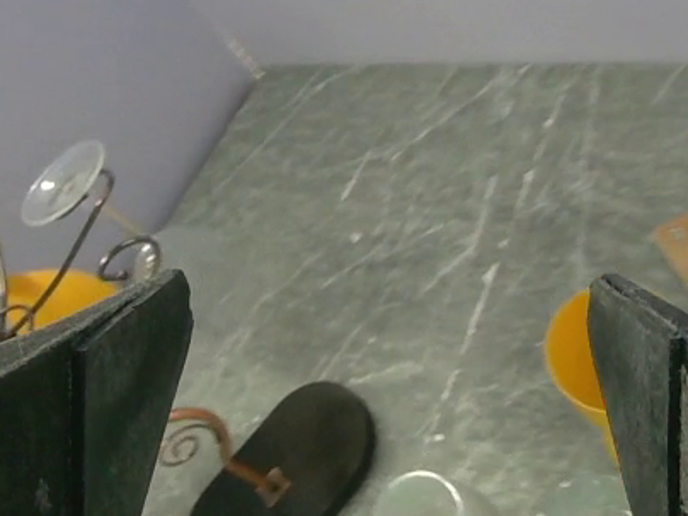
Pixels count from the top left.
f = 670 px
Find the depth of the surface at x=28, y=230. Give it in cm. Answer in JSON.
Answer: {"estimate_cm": 85.7}
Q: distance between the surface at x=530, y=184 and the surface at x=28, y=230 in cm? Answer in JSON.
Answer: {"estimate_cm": 60.6}
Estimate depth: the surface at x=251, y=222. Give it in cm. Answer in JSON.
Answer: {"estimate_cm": 87.5}
